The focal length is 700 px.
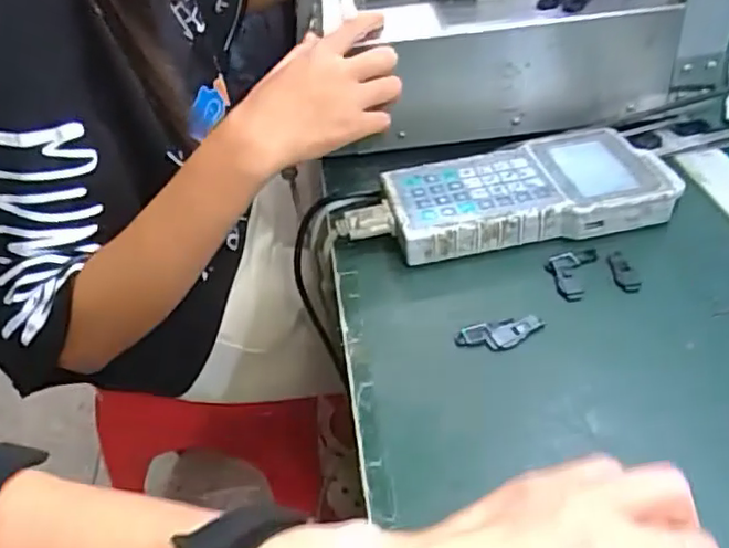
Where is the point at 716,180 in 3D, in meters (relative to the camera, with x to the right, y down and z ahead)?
(0.285, -0.076, 0.566)

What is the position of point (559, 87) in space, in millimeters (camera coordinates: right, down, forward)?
(164, -156, 586)

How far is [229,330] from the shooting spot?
745mm

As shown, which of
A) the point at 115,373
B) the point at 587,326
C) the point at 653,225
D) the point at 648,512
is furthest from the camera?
the point at 115,373

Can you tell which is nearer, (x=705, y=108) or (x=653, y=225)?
(x=653, y=225)

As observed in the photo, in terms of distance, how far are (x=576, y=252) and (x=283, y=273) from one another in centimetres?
36.6

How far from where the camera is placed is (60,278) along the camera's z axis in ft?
1.789

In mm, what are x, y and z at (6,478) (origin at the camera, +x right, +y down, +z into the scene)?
(-159, 91, 310)

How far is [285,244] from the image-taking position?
32.60 inches

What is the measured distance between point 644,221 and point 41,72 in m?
0.479

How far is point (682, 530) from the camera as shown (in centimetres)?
25.1

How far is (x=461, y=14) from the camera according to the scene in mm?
580

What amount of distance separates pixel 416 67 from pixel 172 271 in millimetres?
256

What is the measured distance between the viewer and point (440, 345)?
1.469 feet

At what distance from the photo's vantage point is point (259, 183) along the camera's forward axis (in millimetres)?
511

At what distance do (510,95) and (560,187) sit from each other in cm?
11.1

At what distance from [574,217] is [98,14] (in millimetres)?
403

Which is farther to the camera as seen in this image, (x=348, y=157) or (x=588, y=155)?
(x=348, y=157)

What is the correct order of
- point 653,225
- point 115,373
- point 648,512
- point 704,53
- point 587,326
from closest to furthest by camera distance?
point 648,512 < point 587,326 < point 653,225 < point 704,53 < point 115,373

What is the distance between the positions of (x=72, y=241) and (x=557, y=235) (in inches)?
14.78

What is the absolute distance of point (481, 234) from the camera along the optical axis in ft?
1.648

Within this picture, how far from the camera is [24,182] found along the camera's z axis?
53.1 cm

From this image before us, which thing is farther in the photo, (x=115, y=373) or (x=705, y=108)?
(x=115, y=373)
